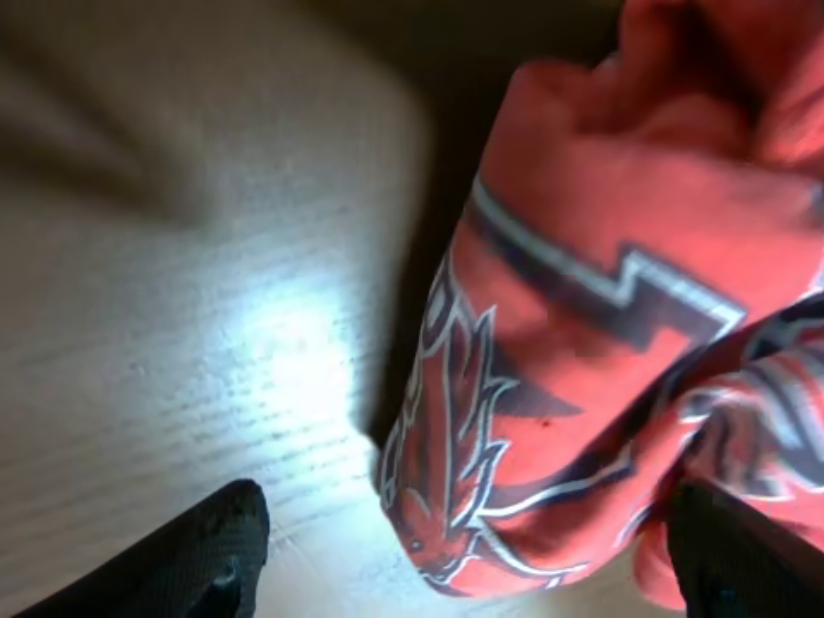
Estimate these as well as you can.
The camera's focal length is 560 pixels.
The forward offset of the shirt at (637,327) from the gripper's fingertips along the approach axis is 3.0 centimeters.
The shirt at (637,327) is positioned to the gripper's right.
